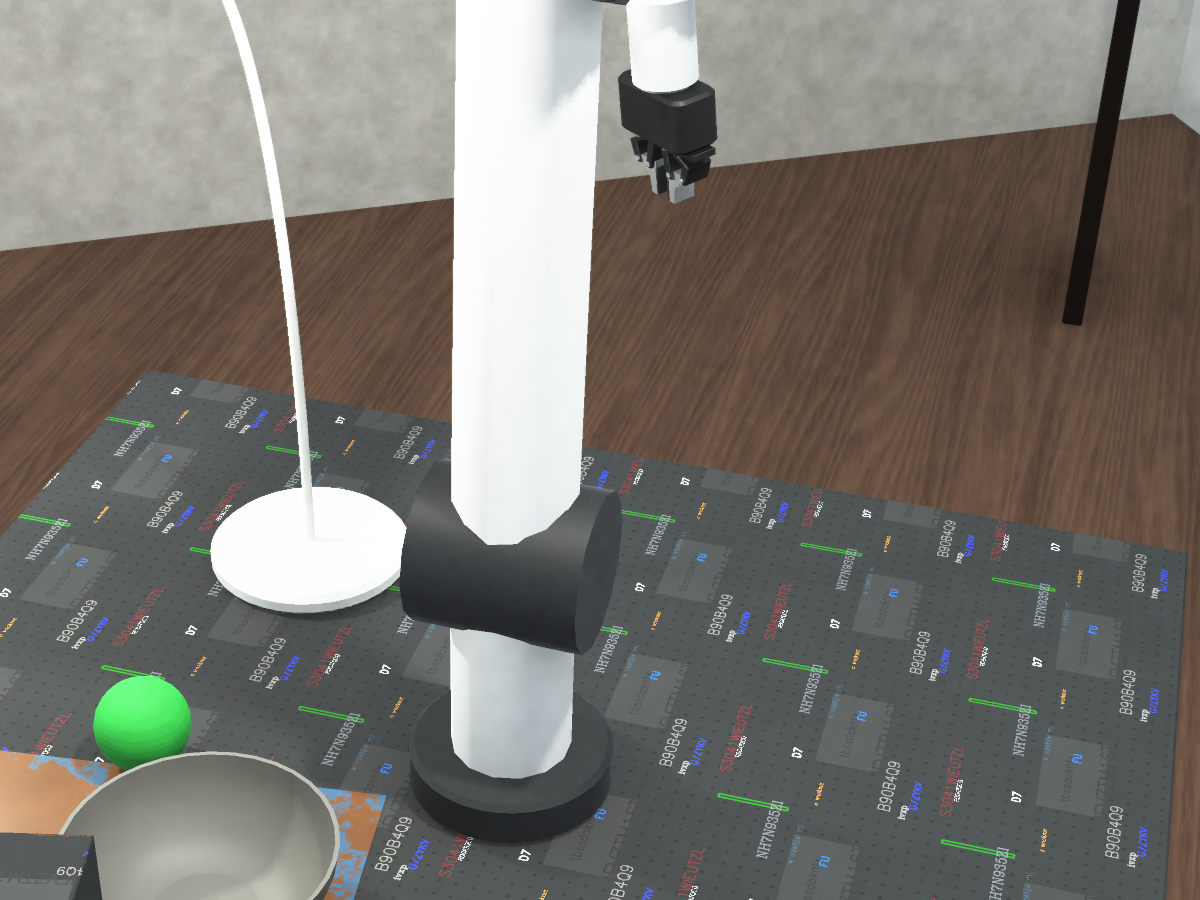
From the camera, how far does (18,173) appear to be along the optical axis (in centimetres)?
379.1

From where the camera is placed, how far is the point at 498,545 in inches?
52.35

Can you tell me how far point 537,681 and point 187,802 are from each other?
249 millimetres

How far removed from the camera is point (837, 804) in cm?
147.3

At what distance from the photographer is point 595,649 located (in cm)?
160.9

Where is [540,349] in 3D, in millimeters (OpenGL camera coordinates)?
(-36, 60, -1260)

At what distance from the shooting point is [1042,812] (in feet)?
4.833

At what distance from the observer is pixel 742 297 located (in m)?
3.801

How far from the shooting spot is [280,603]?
1624 millimetres

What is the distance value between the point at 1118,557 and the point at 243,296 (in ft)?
7.566

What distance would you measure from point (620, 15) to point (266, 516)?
8.109 ft

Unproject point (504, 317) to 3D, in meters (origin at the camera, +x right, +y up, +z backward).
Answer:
(-0.057, 0.078, -1.248)

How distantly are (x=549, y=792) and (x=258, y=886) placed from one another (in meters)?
0.202

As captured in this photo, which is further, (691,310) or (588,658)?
(691,310)

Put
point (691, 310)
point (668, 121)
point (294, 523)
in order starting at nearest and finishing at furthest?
point (668, 121), point (294, 523), point (691, 310)

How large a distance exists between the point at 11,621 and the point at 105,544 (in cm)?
11.5

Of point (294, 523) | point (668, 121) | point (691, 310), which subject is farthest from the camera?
point (691, 310)

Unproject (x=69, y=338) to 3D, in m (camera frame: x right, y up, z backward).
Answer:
(-0.907, 0.191, -3.607)

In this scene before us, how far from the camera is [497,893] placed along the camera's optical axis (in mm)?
1392

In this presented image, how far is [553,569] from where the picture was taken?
1.321m

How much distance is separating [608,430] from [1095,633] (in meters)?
1.820

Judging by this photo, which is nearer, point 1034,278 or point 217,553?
point 217,553
